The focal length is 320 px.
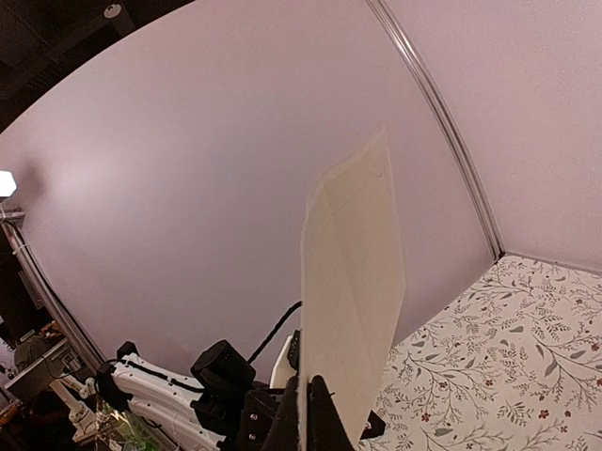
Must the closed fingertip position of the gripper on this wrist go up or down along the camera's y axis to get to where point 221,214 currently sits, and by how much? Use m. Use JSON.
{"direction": "up", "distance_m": 0.070}

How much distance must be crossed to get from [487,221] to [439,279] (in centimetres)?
21.3

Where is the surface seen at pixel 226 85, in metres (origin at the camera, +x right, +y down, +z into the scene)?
(-0.160, -0.291, 0.621)

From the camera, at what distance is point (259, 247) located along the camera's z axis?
670 millimetres

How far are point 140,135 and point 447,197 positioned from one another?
2.421 feet

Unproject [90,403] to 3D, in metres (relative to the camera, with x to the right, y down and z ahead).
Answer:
(-0.852, 0.728, 0.954)

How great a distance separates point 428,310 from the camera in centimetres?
77.3

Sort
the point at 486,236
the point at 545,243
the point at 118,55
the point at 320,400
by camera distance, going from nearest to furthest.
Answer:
the point at 320,400 < the point at 118,55 < the point at 545,243 < the point at 486,236

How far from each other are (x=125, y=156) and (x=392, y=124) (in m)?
0.602

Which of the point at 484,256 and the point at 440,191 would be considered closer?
the point at 440,191

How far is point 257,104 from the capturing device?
0.640 metres

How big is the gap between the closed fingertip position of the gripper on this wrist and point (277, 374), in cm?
26.6

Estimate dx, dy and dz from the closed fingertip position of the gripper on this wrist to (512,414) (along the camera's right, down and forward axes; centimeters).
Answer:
(32.6, 24.6, 26.9)

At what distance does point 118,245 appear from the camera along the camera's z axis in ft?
1.969

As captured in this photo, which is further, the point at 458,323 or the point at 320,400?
the point at 458,323

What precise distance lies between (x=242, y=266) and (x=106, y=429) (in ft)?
2.092

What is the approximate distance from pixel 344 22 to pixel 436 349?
78.0 cm

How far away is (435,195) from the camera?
75.7 cm

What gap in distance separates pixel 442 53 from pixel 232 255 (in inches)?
25.84

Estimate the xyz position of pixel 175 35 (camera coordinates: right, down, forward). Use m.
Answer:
(-0.278, -0.412, 0.583)

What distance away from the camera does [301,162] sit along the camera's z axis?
2.209ft

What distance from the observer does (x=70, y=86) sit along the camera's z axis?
0.539 meters

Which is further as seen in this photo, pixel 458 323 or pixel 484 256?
pixel 484 256

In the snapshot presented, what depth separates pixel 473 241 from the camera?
2.617 ft

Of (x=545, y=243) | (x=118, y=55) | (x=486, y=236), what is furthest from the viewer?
(x=486, y=236)

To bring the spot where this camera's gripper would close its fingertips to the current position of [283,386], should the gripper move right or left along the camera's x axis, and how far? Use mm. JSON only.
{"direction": "left", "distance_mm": 22}

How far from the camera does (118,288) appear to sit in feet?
1.990
